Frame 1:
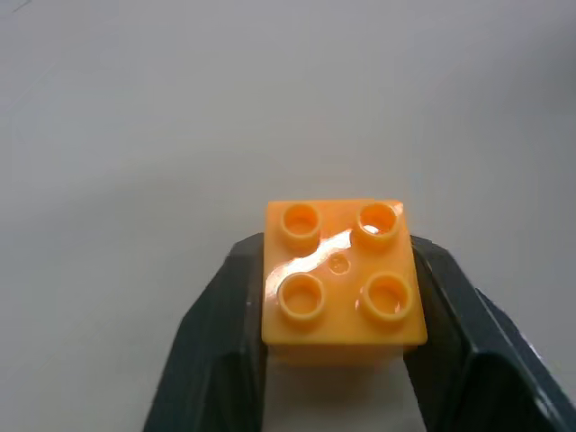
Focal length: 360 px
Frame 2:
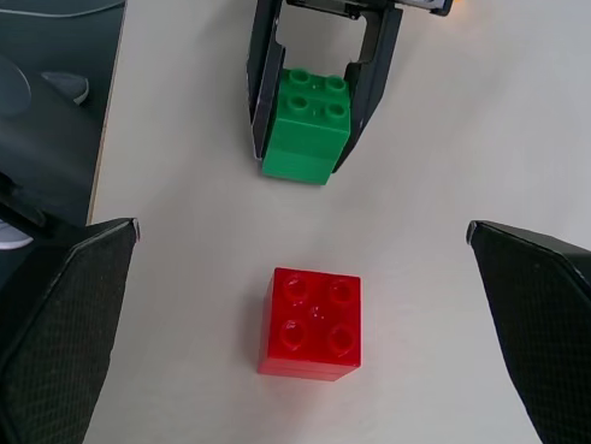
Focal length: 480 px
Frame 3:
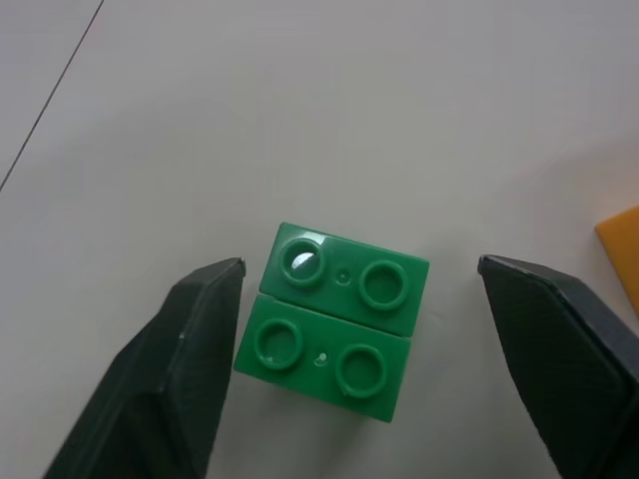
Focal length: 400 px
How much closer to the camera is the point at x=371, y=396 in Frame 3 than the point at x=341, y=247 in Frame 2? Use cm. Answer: 12.7 cm.
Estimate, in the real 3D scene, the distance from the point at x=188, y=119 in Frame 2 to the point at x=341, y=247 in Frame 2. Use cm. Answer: 9.5 cm.
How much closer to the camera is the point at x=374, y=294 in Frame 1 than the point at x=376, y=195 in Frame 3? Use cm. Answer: 4.6 cm.
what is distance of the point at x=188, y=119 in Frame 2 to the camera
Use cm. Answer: 22.6 cm.
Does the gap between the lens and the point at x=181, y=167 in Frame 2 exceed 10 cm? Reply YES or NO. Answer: YES.
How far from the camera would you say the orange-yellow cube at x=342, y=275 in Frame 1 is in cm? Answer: 7.5 cm.
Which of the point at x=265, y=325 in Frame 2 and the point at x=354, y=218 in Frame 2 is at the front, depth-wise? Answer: The point at x=265, y=325 in Frame 2.
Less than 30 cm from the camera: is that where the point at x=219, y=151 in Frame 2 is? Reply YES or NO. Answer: YES.
